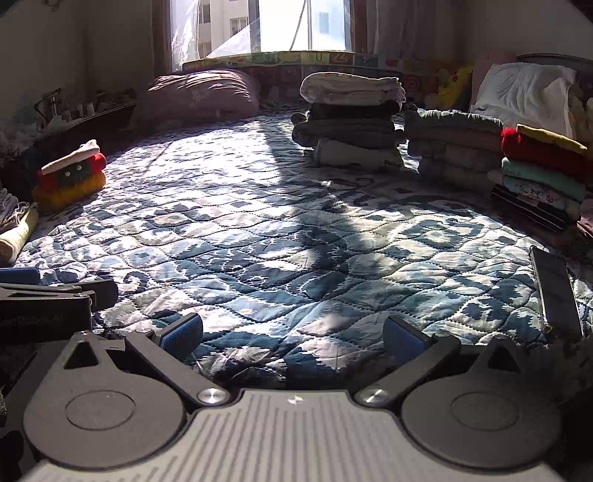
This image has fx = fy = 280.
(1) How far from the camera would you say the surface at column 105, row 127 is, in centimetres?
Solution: 131.0cm
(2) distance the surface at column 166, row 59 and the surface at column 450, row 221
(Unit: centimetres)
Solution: 212.8cm
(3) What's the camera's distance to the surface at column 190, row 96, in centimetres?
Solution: 118.8cm
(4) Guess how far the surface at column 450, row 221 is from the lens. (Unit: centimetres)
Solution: 38.0cm
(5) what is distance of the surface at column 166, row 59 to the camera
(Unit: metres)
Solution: 1.513m
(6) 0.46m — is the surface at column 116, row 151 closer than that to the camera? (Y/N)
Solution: N
